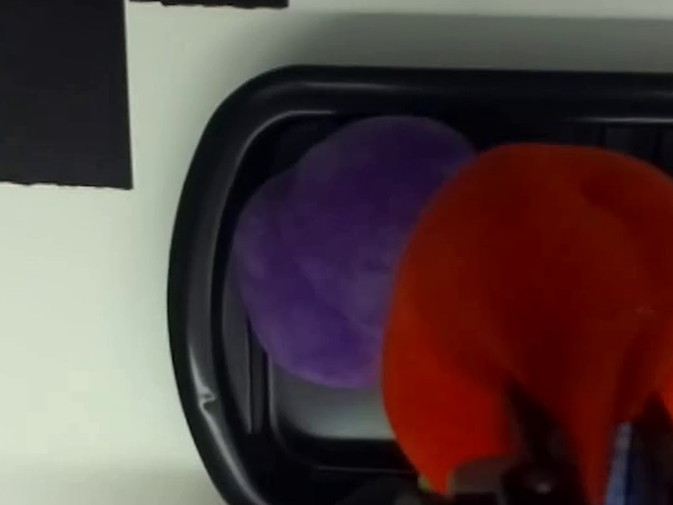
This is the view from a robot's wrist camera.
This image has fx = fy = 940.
The camera is separated from the surface at (67,384) by 34.1 cm.
In terms of distance to the camera, between the surface at (425,46) and the surface at (631,330) the larger belongs to the surface at (425,46).
The camera is separated from the surface at (212,73) by 31.2 cm.
The range from the camera to the surface at (587,253) is 15.4 cm.
